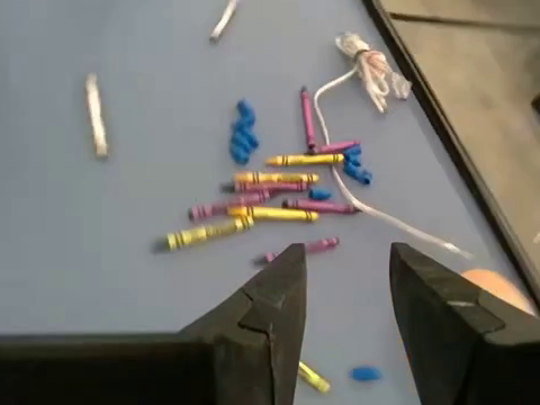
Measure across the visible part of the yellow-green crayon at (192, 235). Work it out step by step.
Actual size ≈ 8.5 cm
Opposite edges: (156, 246), (252, 219)
Apparent size = √((252 − 156)² + (246 − 219)²) = 100 px
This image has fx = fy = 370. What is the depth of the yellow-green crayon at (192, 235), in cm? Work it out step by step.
Distance = focal length × actual size / apparent size = 370 × 8.5 / 100 = 31.4 cm
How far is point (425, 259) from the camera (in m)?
0.091
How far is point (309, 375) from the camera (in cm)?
30.3
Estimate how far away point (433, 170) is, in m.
0.493
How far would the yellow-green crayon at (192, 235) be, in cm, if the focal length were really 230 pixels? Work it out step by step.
Distance = focal length × actual size / apparent size = 230 × 8.5 / 100 = 19.6 cm
